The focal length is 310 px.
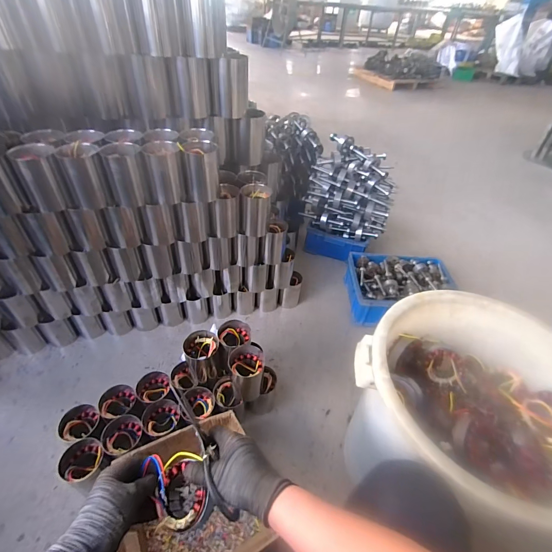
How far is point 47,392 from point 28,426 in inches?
3.90

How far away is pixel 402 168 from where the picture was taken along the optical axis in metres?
2.205

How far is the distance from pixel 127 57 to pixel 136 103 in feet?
0.358

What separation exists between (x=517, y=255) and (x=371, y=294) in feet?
3.044

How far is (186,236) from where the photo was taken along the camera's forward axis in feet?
2.963

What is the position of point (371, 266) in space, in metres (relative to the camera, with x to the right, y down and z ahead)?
(0.378, -0.038, 1.227)

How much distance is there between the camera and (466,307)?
682 mm

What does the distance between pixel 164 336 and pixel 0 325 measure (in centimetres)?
46.9

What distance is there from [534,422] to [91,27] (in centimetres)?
130.7

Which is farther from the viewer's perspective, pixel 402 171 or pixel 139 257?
pixel 402 171

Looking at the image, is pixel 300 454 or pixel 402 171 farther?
pixel 402 171

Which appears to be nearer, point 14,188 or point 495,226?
point 14,188

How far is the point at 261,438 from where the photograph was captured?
0.871 meters

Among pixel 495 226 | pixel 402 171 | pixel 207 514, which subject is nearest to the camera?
pixel 207 514

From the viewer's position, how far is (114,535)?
369 millimetres

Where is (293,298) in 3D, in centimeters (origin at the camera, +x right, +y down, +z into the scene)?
(6.6, 8.6, 119.5)

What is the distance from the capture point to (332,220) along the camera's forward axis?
4.301 ft

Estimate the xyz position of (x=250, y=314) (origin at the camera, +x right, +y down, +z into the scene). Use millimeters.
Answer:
(-100, 151, 1217)

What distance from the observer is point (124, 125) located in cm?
90.8

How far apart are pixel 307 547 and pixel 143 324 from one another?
91.3cm

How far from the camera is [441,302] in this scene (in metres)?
0.675

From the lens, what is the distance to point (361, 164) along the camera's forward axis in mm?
1232

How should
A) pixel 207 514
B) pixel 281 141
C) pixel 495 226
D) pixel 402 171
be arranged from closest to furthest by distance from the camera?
pixel 207 514 < pixel 281 141 < pixel 495 226 < pixel 402 171
